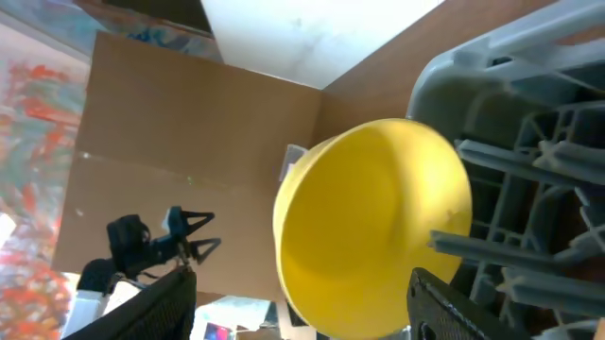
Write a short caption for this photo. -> Yellow bowl beside a grey dish rack
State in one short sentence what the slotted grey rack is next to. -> The slotted grey rack is next to a yellow bowl.
distance camera the surface at <139, 74>
No need to be exact. Tell me briefly. -> Somewhere near 1.00 m.
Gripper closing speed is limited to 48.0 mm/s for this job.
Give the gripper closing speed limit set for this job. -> 48.0 mm/s
Is it the surface at <217, 114> or the yellow bowl at pixel <372, 227> that's farther from the camera? Answer in a sentence. -> The more distant is the surface at <217, 114>.
Let me know the depth of the surface at <16, 150>. No need to be exact. Tell me briefly. -> About 2.58 m.
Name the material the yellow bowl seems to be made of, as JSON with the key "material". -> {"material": "plastic"}
is the surface at <424, 45> further away than 0.96 m from cam -> no
